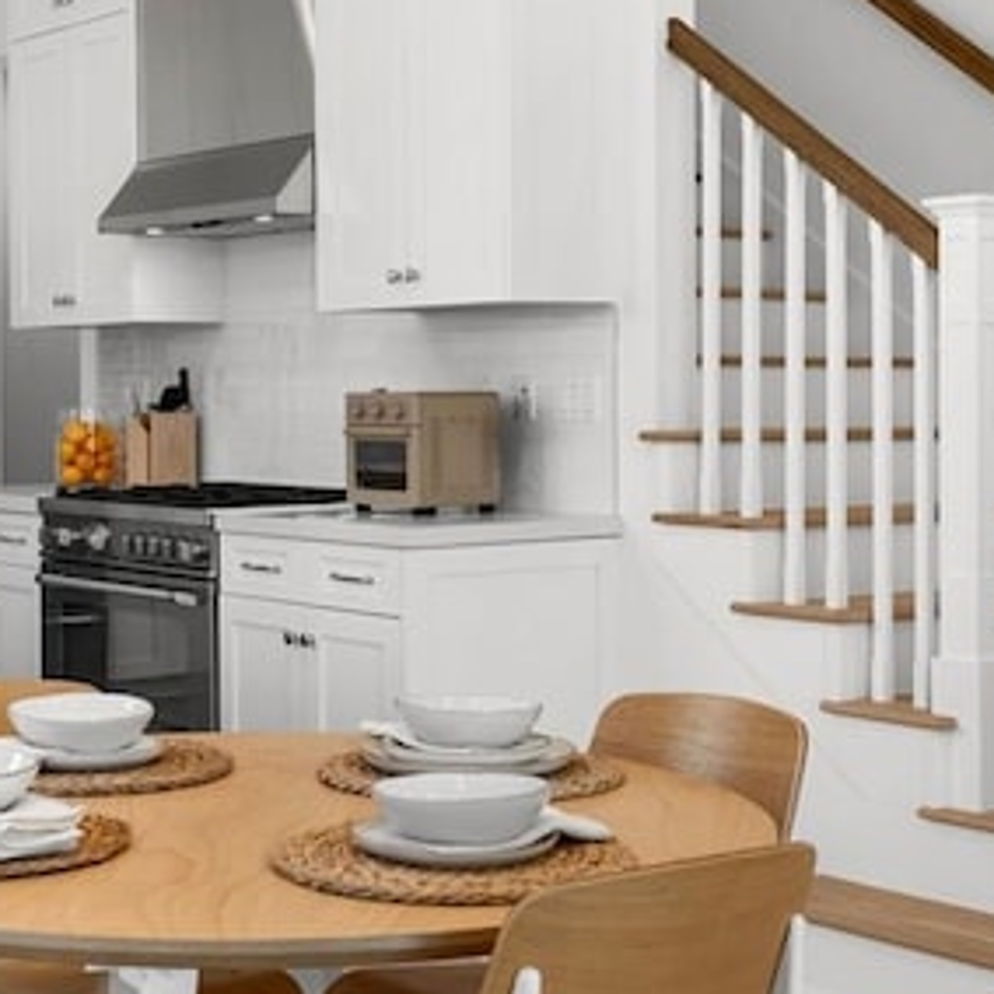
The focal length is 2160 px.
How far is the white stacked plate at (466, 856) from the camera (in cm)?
226.2
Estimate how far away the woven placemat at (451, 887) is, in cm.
221.3
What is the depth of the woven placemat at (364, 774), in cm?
274.8
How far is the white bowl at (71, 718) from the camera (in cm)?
281.1
